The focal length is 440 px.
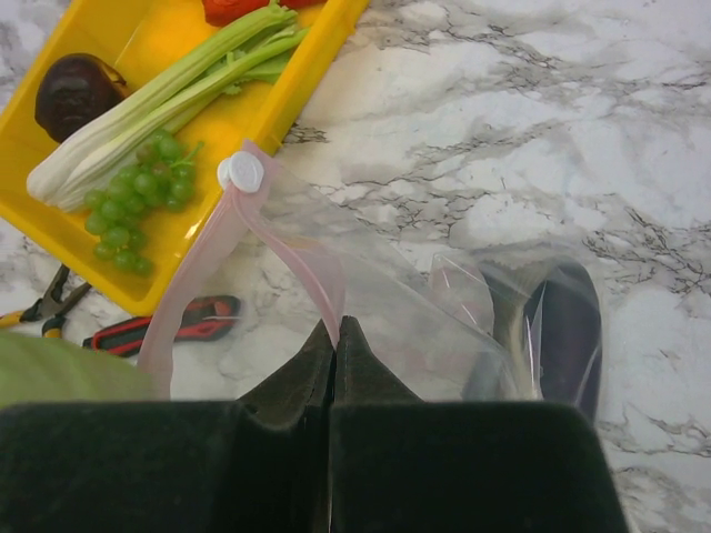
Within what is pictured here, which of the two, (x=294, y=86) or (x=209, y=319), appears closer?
(x=294, y=86)

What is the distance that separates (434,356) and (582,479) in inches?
12.67

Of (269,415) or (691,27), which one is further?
(691,27)

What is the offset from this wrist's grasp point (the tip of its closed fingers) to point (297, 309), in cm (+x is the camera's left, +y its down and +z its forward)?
(4.8, 1.6, 23.5)

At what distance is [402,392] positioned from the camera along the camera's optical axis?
0.276ft

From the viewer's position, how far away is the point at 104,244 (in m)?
0.39

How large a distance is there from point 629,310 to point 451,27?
0.941 ft

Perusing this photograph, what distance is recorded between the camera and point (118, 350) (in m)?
0.39

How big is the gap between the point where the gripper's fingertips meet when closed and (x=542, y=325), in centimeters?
24.6

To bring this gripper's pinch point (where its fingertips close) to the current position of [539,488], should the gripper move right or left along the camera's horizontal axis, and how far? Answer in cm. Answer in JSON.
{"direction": "right", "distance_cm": 1.9}

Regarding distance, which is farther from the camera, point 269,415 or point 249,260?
point 249,260

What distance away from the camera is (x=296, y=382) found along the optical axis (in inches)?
3.53

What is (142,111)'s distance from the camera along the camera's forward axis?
0.39 metres

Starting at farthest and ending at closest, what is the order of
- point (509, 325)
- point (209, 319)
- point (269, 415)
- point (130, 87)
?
point (130, 87)
point (209, 319)
point (509, 325)
point (269, 415)

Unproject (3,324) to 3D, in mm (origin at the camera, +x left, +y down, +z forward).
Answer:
(355, 56, 431)

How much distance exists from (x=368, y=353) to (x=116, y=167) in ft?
1.28

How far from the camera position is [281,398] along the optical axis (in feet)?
0.27

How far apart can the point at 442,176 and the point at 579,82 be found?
0.14 m

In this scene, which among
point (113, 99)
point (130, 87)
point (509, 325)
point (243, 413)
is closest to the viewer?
point (243, 413)

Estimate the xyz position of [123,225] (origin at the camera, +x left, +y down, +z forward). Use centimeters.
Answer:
(21.4, -3.9, 39.6)

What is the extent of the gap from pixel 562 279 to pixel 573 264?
14mm

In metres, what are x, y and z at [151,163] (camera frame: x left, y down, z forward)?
(0.189, -0.096, 0.397)

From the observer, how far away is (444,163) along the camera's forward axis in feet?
1.23

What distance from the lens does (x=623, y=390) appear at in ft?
1.06

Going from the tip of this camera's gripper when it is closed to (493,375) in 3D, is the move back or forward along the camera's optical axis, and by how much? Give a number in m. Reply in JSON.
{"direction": "forward", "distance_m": 0.187}

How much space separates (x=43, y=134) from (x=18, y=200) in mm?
71

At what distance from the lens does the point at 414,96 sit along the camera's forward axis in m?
0.39
